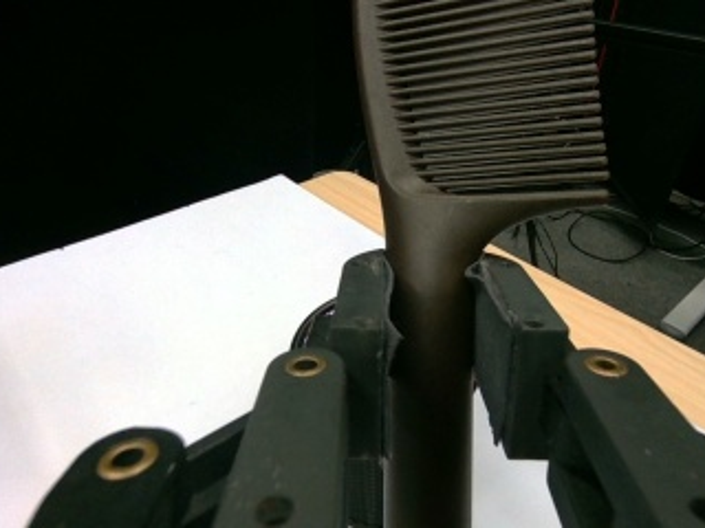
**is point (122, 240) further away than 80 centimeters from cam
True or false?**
false

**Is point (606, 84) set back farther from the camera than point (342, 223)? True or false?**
true

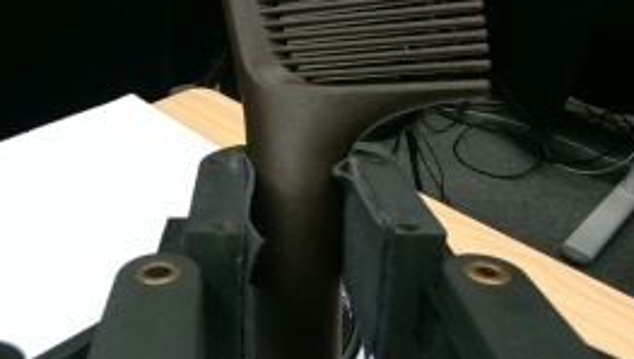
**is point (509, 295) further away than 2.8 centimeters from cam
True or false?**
true

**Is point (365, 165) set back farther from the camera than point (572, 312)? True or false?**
false

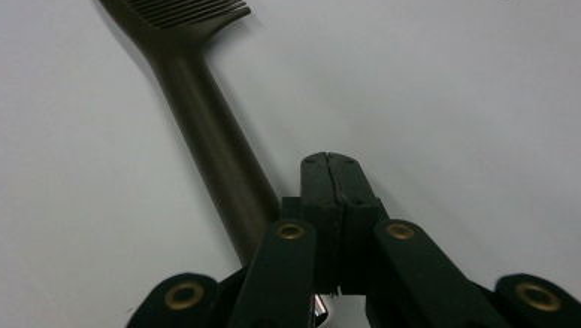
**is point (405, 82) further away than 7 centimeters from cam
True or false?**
true

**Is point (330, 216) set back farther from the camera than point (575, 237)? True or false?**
false

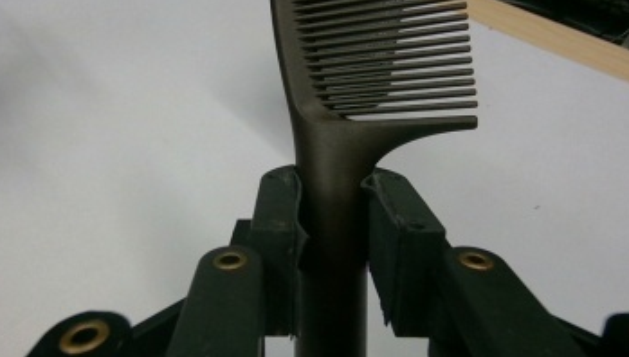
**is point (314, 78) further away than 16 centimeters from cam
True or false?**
false

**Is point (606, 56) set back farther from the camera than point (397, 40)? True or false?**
true

